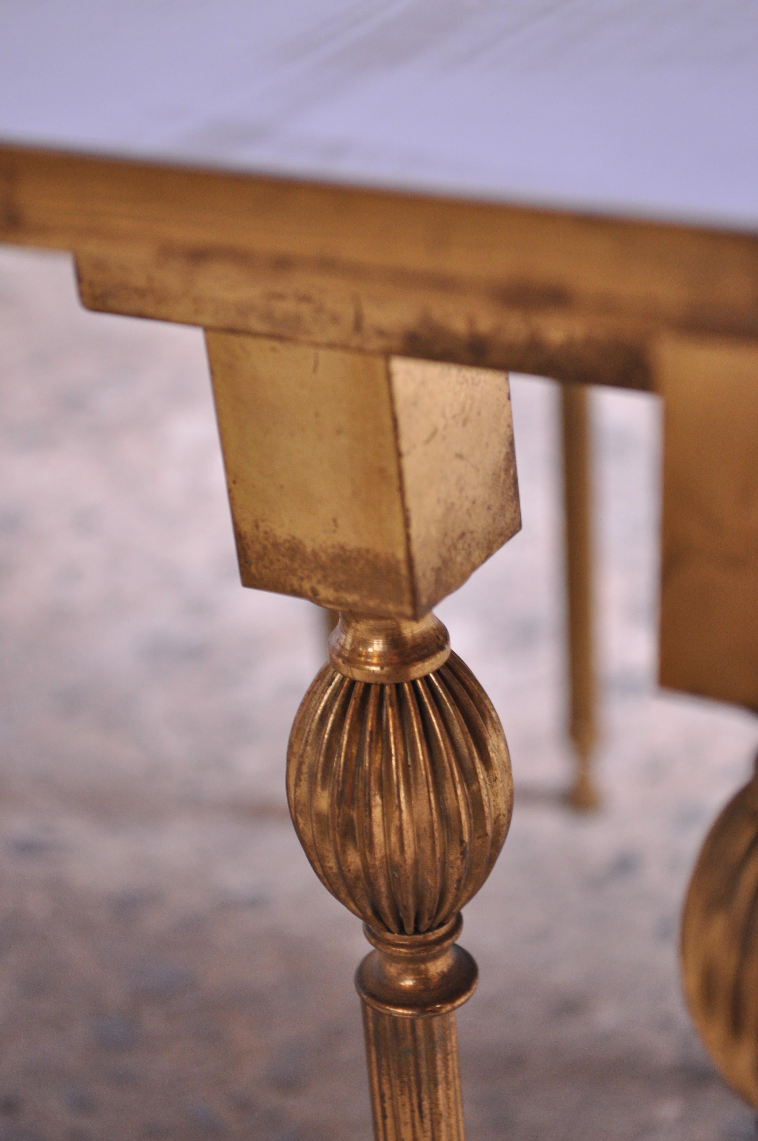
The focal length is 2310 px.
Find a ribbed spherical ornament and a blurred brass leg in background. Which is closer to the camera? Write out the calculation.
Ribbed spherical ornament: pixel (400, 793), depth ≈ 44.4 cm
Blurred brass leg in background: pixel (581, 590), depth ≈ 155.3 cm
Compare the depths: 44.4 < 155.3
Closer: ribbed spherical ornament
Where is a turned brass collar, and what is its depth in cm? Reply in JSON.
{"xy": [388, 647], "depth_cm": 44.5}
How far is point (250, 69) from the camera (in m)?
0.395
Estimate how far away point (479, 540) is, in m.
0.418
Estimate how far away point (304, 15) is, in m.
0.418
